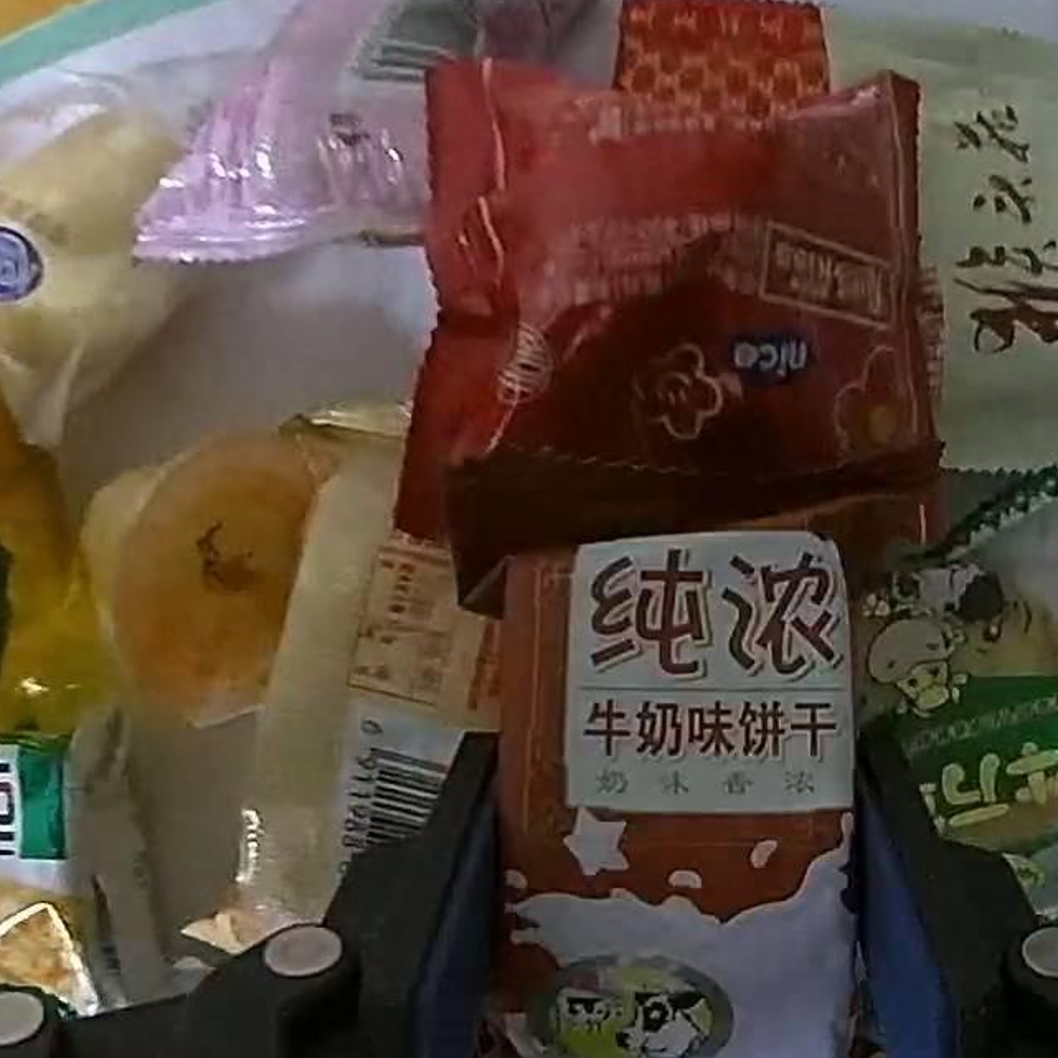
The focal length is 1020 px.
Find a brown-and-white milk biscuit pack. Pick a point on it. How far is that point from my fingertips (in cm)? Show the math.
Where the fingertips would meet: at (675, 771), depth: about 12.9 cm
Brown-and-white milk biscuit pack: at (690, 783), depth: about 10.3 cm
Forward = object depth - fingertip depth = 10.3 - 12.9 = -2.6 cm
Right of the fingertips: about 0.1 cm
Down from the fingertips: about -0.6 cm
Distance = sqrt(forward^2 + right^2 + down^2) = sqrt((-2.6)^2 + 0.1^2 + (-0.6)^2) = 2.7 cm
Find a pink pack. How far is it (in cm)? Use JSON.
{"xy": [335, 106], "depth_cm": 14.0}
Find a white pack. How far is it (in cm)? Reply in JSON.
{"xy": [1045, 255], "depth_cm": 15.8}
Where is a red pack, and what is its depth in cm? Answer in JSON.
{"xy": [665, 304], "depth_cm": 11.8}
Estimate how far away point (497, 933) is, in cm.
9.9
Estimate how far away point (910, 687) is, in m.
0.141
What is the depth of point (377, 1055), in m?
0.068
